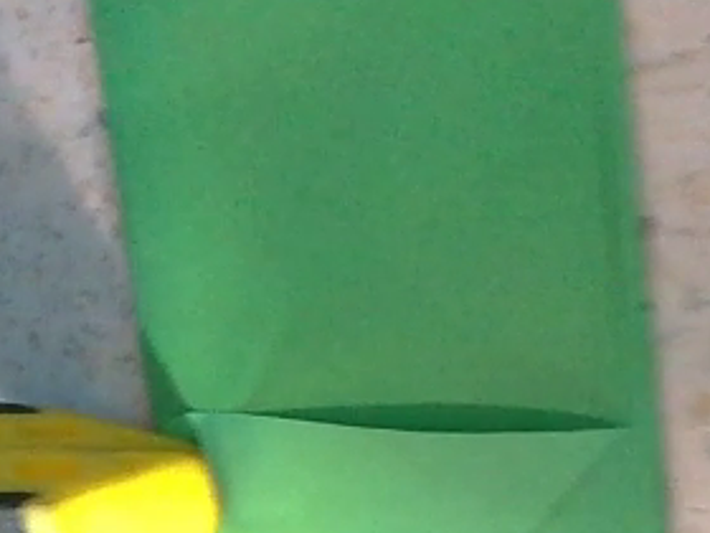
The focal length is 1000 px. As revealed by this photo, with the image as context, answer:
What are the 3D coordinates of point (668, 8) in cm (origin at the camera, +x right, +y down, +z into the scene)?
(3.7, -3.0, 12.3)

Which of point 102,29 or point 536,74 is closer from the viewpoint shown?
point 536,74

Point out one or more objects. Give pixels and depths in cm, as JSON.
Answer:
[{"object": "paper", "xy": [368, 161], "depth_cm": 15.2}]

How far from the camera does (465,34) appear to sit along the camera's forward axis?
5.53 inches

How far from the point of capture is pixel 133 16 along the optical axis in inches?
7.30

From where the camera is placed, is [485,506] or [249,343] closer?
[485,506]

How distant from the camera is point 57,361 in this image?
206 mm

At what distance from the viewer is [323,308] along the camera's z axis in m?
0.159

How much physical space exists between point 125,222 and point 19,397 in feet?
0.182

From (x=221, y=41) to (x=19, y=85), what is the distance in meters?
0.062

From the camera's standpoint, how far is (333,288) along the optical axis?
6.18 inches

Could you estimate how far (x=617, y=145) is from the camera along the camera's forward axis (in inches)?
4.99

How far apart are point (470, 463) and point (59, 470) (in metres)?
0.065

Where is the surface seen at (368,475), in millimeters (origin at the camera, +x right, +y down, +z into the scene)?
(2, 33, 153)

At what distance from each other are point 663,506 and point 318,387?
0.192ft

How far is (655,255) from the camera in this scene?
124 mm

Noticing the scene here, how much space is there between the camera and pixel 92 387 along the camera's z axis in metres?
0.199

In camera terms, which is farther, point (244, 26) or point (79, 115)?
point (79, 115)
